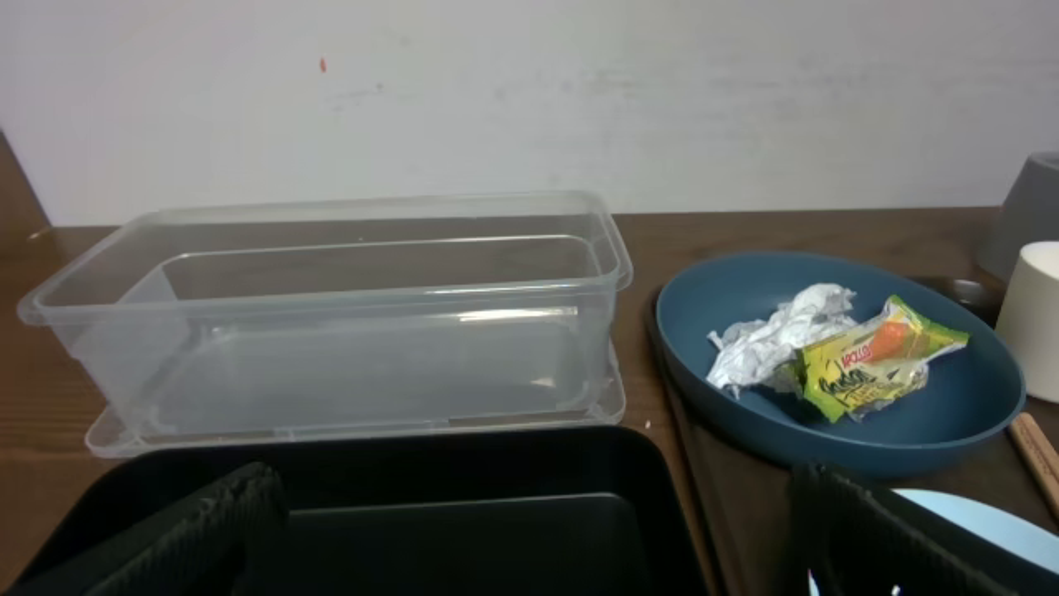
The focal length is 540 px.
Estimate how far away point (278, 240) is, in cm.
39.4
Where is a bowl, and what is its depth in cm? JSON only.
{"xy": [929, 414], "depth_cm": 31.5}
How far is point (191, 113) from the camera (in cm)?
54.9
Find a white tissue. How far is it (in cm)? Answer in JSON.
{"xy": [758, 345], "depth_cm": 34.1}
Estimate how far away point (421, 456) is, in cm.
27.5
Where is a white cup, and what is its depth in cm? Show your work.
Position in the image: (1028, 323)
Opposite edges: (1027, 245), (1027, 386)
Size in pixels = 386 - 245 = 141 px
Real size ~ 8.8 cm
Distance from the camera = focal length * real size / size in pixels = 540 * 8.8 / 141 = 33.7 cm
